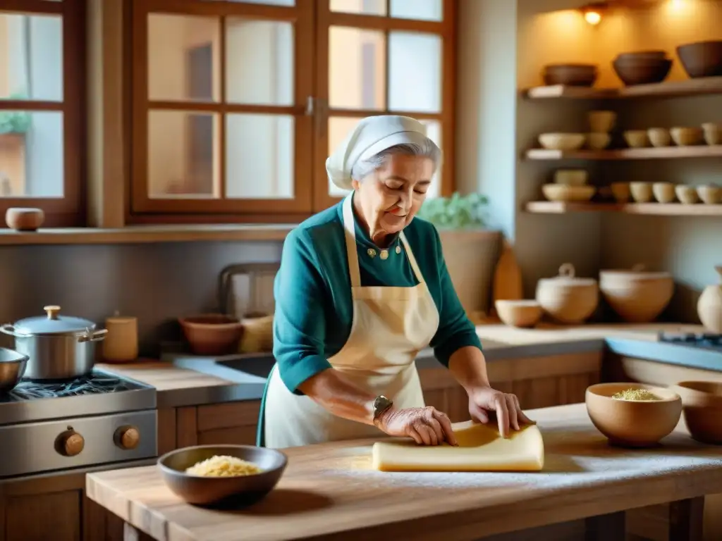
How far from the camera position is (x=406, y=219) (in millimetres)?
2463

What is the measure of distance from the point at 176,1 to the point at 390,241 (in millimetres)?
1973

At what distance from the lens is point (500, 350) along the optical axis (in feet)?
12.8

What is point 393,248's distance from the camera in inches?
103

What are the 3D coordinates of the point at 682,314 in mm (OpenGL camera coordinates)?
(1410, -194, -4609)

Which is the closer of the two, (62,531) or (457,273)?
(62,531)

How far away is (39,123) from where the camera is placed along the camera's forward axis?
391cm

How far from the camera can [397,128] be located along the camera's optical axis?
2398 millimetres

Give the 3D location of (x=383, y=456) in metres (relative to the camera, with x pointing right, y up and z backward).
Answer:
(0.04, -0.37, -2.10)

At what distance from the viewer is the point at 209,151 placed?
4.26m

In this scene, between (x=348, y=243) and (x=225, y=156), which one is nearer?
(x=348, y=243)

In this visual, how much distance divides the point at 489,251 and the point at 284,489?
2.86 meters

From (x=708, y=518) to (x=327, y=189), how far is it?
6.61 feet

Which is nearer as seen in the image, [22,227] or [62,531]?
[62,531]

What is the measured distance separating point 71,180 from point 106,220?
0.24 metres

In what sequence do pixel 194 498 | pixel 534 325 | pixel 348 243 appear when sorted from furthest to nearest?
pixel 534 325 > pixel 348 243 > pixel 194 498

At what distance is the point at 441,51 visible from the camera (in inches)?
192

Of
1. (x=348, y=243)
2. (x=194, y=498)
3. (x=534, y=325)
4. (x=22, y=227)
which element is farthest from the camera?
(x=534, y=325)

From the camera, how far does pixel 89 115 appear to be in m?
3.93

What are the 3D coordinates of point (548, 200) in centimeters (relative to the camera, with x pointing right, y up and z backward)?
(84, 31, -467)

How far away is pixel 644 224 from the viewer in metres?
4.76

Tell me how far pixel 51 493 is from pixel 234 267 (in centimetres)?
134

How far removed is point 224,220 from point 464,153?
1.24 metres
